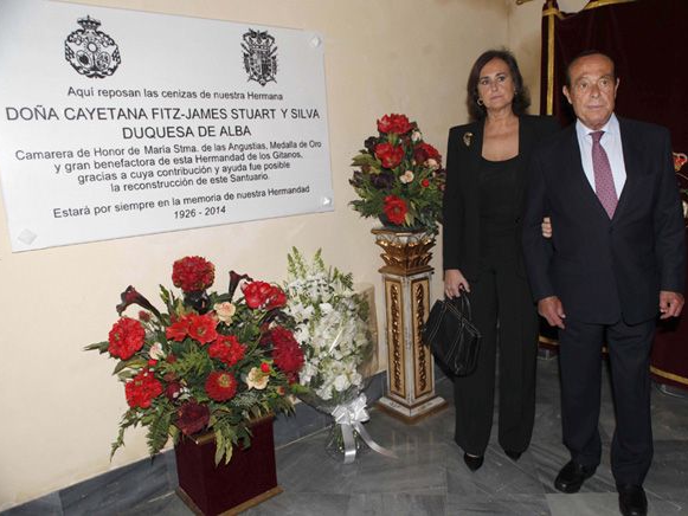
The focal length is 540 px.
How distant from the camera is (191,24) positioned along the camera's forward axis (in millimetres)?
2171

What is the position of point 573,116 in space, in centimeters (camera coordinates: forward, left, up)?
(313, -134, 82)

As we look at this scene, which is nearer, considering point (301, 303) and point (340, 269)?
point (301, 303)

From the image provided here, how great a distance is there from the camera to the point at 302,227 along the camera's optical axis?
103 inches

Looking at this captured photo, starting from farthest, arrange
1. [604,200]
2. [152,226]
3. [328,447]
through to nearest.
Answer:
1. [328,447]
2. [152,226]
3. [604,200]

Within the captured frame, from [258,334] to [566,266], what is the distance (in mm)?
1187

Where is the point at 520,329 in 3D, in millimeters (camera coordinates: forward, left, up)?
(2202, -722, -293)

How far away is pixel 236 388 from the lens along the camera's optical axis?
2.00 metres

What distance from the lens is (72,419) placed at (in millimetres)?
2108

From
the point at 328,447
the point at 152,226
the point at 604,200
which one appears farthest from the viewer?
the point at 328,447

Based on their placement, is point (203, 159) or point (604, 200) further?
point (203, 159)

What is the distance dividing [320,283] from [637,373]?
4.14 feet

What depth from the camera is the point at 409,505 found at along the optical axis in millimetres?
2131

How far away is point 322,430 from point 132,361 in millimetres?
1140

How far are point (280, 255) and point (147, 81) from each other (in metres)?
0.94

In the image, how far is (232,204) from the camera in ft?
7.72

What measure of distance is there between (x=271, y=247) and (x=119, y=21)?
3.61 ft

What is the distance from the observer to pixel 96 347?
206cm

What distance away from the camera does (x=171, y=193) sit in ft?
7.16

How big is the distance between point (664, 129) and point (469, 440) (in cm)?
145

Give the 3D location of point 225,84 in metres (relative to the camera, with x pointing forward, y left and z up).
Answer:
(2.28, 0.50, 0.73)

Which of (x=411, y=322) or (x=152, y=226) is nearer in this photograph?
(x=152, y=226)

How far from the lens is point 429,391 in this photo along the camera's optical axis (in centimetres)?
291
